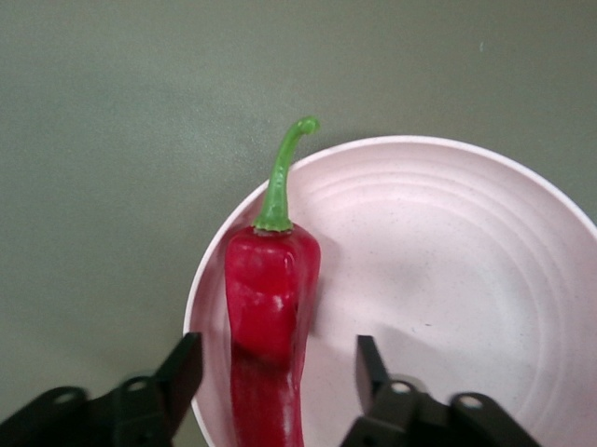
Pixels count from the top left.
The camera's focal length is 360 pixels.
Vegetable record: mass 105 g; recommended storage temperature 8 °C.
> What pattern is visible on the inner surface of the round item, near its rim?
Concentric curved ridges
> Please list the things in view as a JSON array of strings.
["red pepper", "pink plate", "black gripper fingers", "grey-green surface"]
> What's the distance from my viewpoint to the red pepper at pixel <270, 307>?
152 mm
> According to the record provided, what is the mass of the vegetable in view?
The mass of the vegetable is 105 g.
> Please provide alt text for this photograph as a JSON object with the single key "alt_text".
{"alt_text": "A glossy red pepper with a curved green stem rests on a pale pink plate, with two black gripper fingers at the bottom of the view."}
